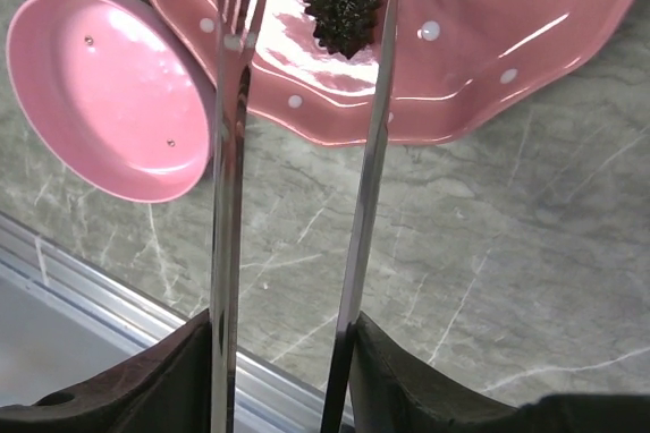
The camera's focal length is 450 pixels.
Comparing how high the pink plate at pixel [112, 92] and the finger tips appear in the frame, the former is higher.
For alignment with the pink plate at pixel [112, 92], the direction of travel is left.
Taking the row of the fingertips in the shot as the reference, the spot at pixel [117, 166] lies above it.
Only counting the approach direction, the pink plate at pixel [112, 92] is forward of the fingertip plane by 15 cm.
